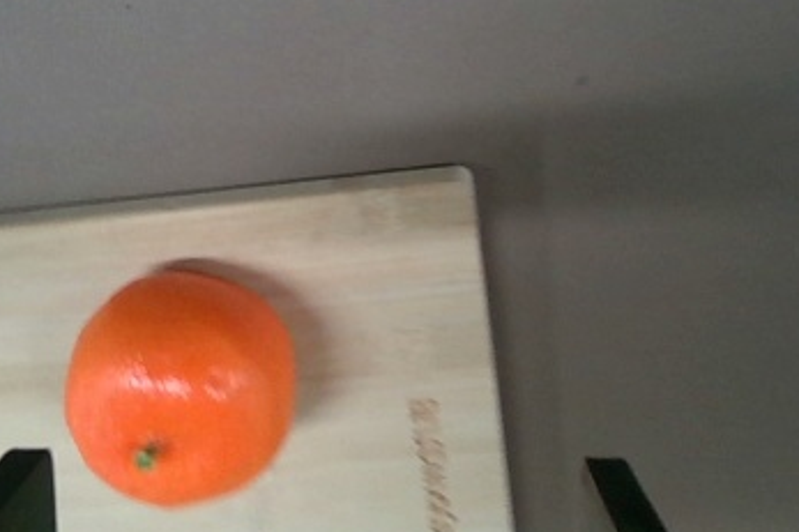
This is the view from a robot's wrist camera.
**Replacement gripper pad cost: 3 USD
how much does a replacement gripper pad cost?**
3 USD

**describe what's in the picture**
An orange citrus fruit sits on a light wooden board on a grey surface, with two dark gripper tips at the bottom edge.

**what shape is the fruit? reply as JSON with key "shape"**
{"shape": "round"}

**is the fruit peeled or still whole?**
It's whole, with the peel still on.

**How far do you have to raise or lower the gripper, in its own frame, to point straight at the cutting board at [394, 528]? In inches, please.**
3.7 in down.

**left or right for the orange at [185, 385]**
Left.

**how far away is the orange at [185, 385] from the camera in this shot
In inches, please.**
10.6 in.

